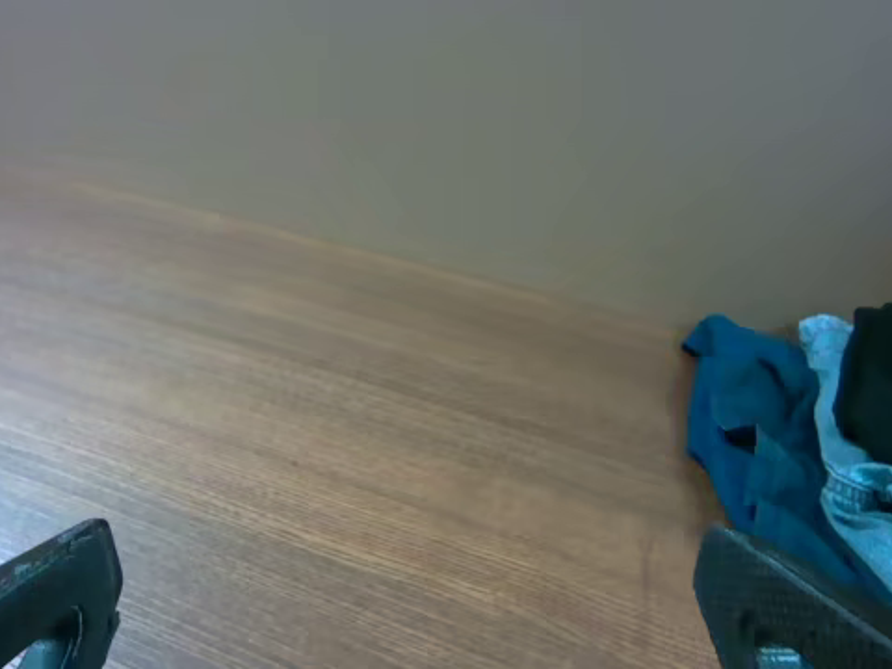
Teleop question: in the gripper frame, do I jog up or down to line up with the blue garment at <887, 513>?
Down.
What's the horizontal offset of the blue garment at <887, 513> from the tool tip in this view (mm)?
231 millimetres to the right.
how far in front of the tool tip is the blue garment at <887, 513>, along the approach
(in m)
Approx. 0.163 metres.
